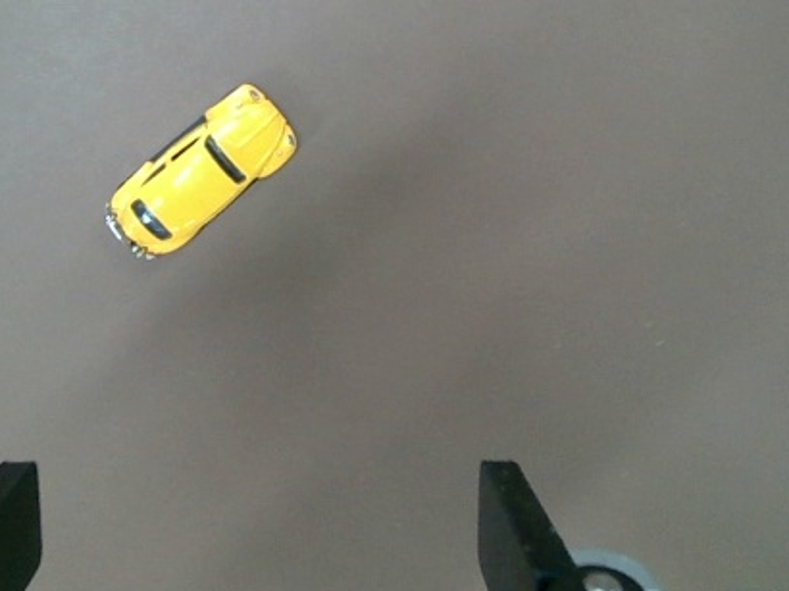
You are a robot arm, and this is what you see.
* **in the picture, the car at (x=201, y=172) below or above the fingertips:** Above.
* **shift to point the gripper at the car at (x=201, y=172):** 4.6 cm left; 5.3 cm up.
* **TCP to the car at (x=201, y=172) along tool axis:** 23.2 cm.
